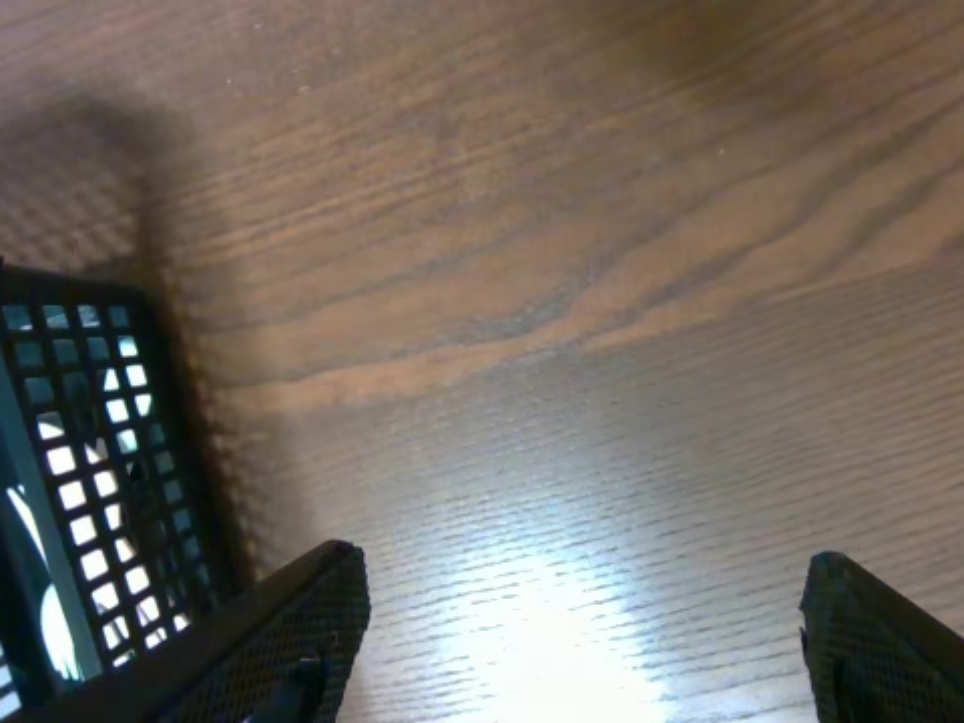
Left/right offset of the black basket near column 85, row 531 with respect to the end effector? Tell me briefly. Estimate: 17.0 cm to the left.
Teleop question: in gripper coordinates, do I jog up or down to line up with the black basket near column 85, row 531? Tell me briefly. Move down.
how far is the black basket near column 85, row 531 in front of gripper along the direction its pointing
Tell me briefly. Estimated 10.3 cm.
